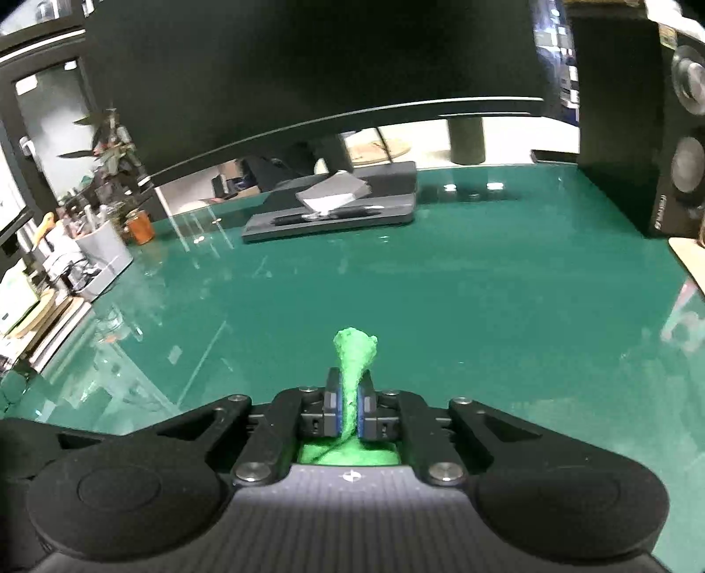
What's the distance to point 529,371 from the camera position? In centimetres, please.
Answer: ~18 cm
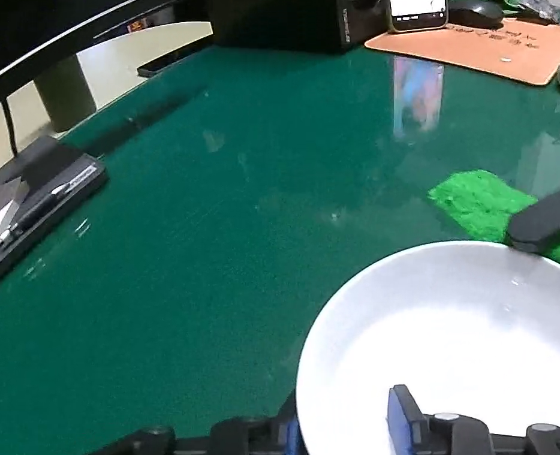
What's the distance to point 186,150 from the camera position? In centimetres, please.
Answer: ~38 cm
